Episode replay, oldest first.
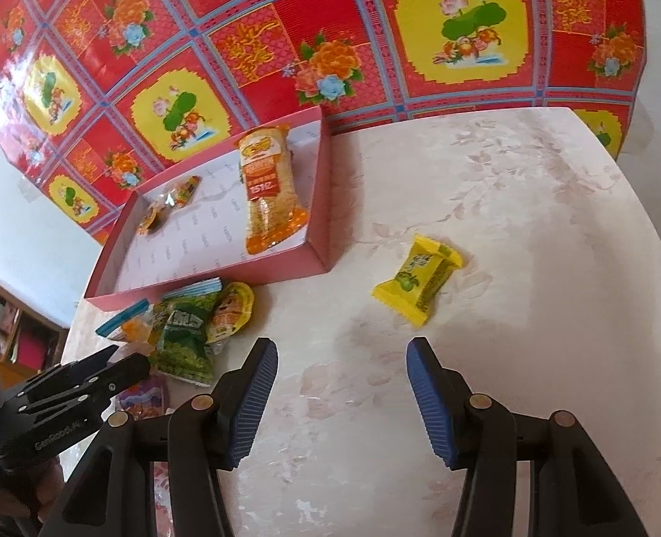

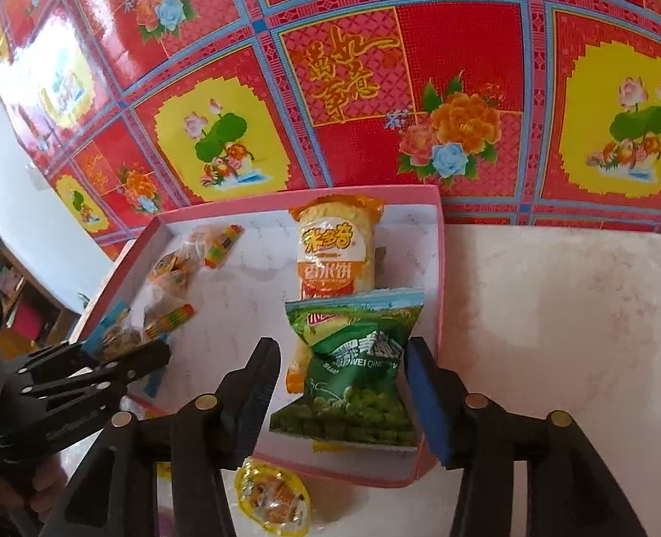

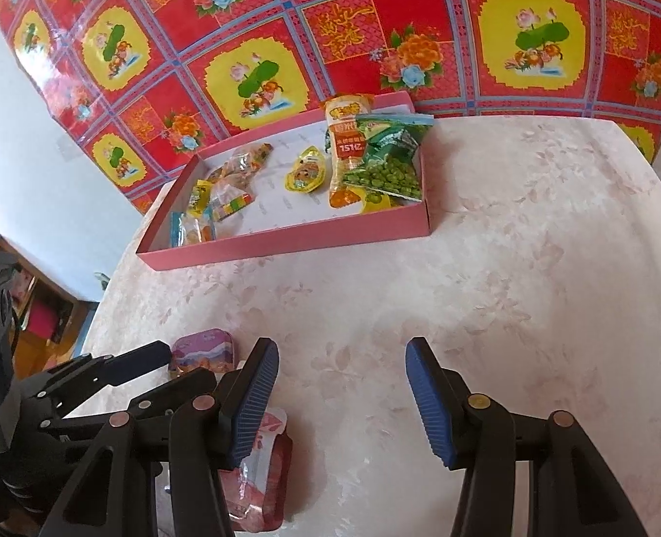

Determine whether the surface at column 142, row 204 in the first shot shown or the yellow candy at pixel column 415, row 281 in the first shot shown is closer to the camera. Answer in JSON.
{"estimate": "yellow candy at pixel column 415, row 281 in the first shot shown"}
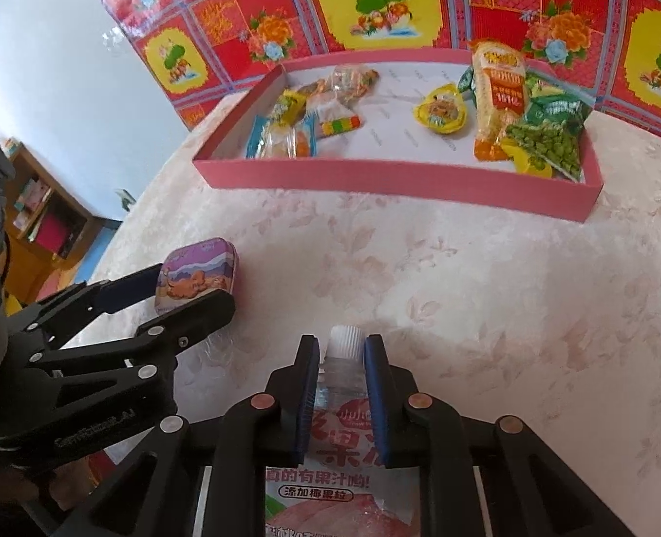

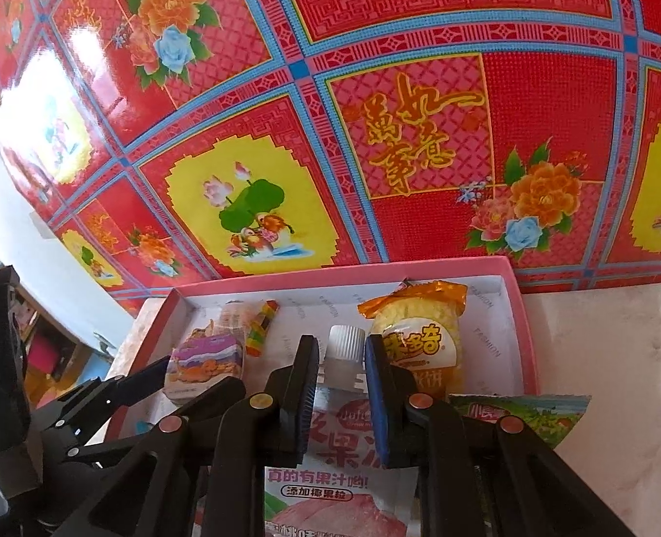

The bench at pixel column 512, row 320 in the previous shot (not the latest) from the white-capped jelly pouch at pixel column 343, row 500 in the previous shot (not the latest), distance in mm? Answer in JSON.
{"estimate_mm": 107}
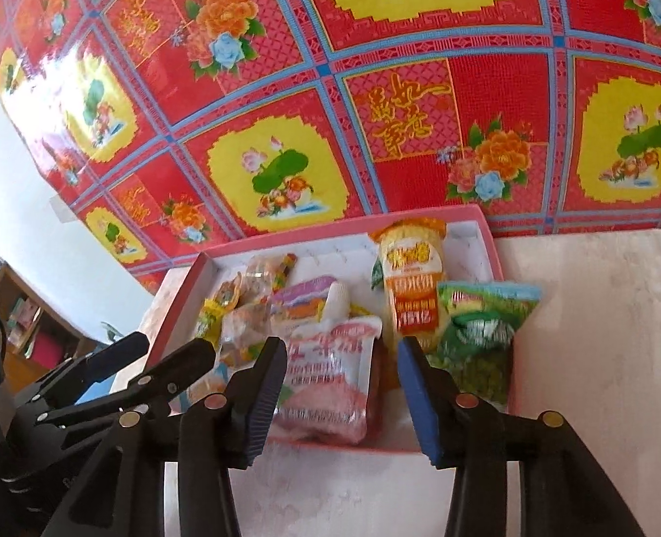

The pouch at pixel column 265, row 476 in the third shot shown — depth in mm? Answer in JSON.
{"estimate_mm": 118}
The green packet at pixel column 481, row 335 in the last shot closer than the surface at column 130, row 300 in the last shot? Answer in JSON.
{"estimate": true}
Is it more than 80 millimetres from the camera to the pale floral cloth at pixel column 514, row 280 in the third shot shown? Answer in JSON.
{"estimate": true}
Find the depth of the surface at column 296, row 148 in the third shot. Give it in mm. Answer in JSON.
{"estimate_mm": 315}
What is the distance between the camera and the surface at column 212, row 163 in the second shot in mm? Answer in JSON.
{"estimate_mm": 218}
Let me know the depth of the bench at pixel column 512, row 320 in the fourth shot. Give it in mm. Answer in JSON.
{"estimate_mm": 122}
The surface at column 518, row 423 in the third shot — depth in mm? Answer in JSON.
{"estimate_mm": 63}
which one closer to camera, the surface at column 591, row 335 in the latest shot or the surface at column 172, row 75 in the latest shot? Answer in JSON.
{"estimate": "surface at column 591, row 335 in the latest shot"}
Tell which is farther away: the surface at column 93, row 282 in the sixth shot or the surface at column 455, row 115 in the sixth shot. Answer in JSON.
{"estimate": "surface at column 93, row 282 in the sixth shot"}
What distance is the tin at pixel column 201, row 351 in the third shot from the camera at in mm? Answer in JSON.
{"estimate_mm": 186}
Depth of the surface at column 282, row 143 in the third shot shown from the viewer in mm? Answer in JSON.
{"estimate_mm": 330}
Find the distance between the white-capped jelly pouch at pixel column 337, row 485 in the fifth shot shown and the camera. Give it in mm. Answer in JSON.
{"estimate_mm": 83}
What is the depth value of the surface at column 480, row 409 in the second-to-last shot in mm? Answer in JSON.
{"estimate_mm": 88}
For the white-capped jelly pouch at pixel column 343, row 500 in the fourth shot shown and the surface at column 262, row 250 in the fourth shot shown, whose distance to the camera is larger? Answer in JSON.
{"estimate": "surface at column 262, row 250 in the fourth shot shown"}
